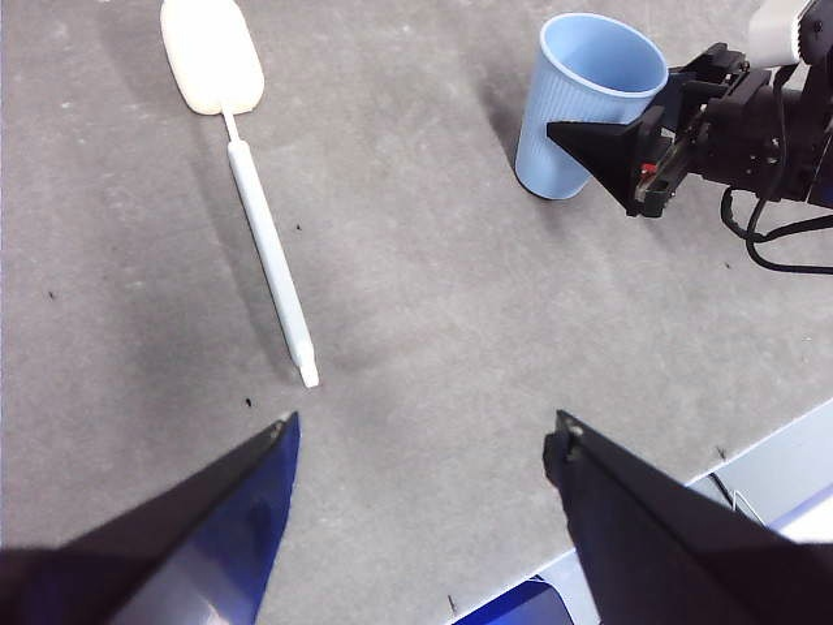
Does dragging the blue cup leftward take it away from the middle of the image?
no

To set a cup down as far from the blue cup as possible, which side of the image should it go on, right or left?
left

